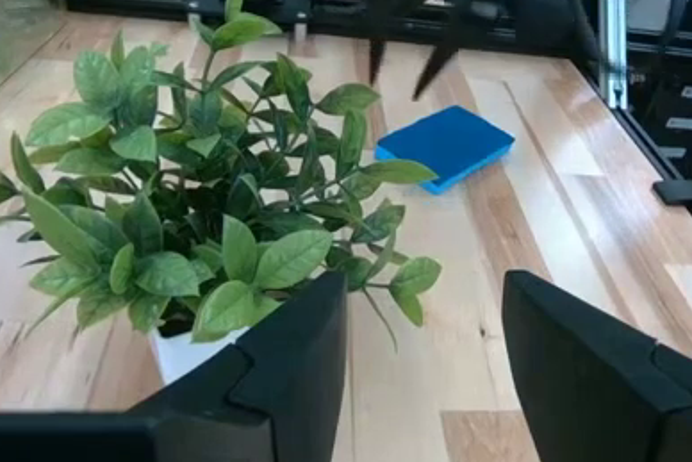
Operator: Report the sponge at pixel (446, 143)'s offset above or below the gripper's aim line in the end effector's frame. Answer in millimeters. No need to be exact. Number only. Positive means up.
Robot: -58
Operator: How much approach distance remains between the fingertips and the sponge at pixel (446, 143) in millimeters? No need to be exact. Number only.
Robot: 344
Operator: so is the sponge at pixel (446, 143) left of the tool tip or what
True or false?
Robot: False.
